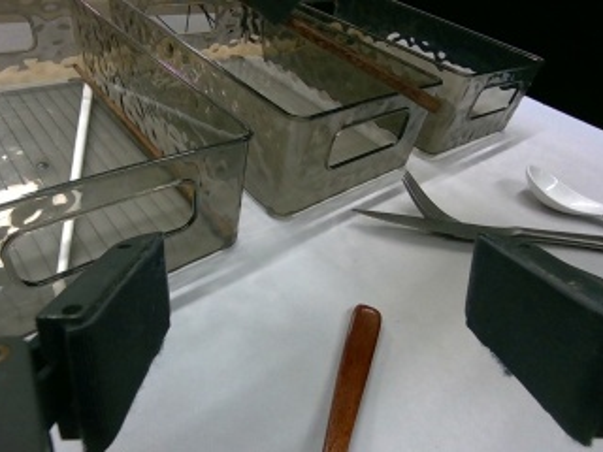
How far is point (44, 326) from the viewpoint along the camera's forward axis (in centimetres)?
5.9

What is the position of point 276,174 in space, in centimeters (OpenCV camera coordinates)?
(-1.6, -3.3, 25.7)

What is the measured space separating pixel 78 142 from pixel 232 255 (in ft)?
0.500

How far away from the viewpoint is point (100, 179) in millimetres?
159

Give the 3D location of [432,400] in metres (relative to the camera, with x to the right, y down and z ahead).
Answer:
(0.063, 0.084, 0.198)

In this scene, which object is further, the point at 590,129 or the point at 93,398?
the point at 590,129

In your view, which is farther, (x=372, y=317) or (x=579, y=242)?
(x=579, y=242)

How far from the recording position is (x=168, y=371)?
183mm

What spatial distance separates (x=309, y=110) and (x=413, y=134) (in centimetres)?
12.3

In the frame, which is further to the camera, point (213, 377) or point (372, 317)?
point (372, 317)

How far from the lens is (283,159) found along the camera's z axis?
9.68 inches

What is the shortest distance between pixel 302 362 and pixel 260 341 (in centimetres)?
2.3

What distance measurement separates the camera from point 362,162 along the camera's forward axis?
30.2 centimetres

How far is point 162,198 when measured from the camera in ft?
0.880

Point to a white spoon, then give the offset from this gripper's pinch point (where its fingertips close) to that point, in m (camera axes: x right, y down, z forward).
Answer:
(562,193), offset (0.210, -0.035, 0.230)

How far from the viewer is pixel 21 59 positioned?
336 mm

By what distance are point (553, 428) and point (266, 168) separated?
0.205 meters

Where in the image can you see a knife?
(498, 230)

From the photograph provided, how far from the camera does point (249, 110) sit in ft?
0.822
